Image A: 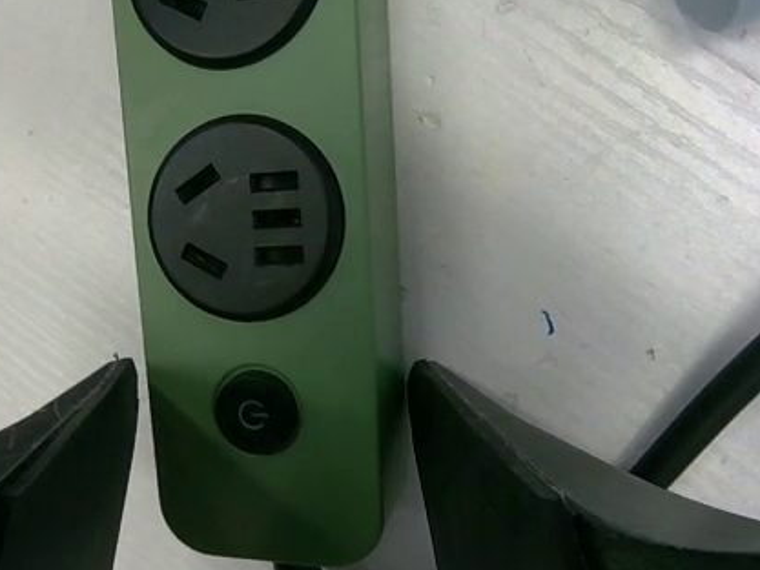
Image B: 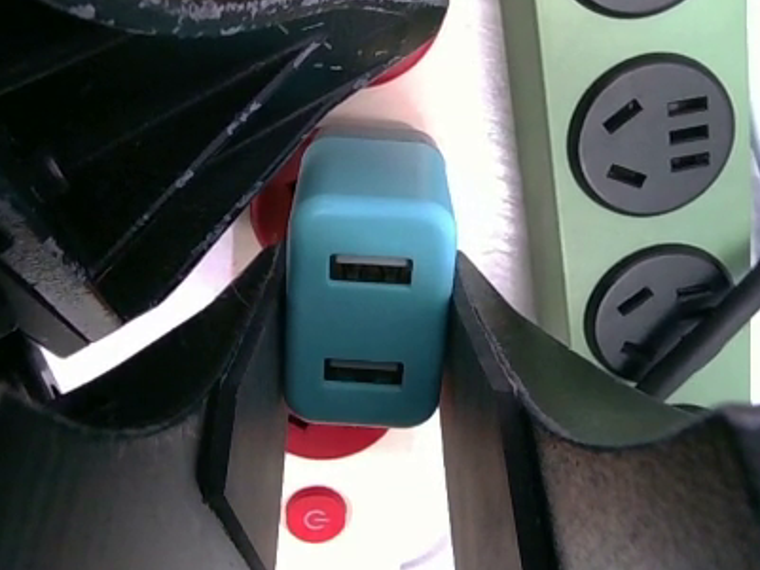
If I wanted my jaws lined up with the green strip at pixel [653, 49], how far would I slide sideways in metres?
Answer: right: 0.061
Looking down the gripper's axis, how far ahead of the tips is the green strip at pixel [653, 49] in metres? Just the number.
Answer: 0.041
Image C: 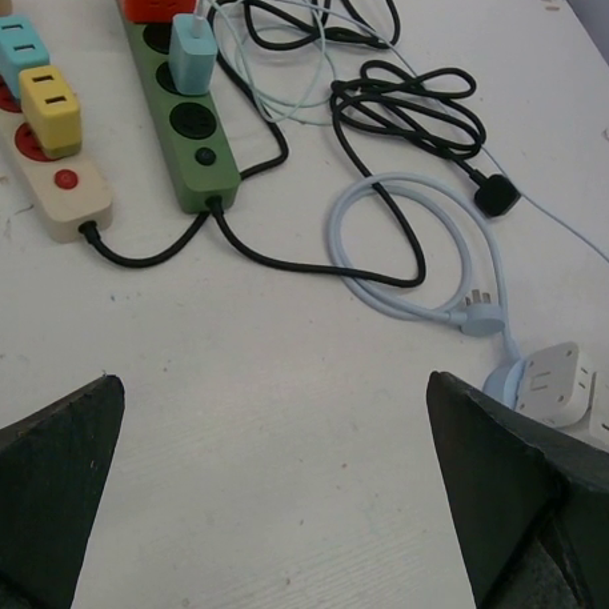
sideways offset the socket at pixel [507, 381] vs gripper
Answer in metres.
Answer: right: 0.177
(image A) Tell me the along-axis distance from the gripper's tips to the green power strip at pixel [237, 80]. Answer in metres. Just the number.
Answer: 0.023
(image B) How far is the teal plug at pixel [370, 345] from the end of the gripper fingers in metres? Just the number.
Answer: 0.034
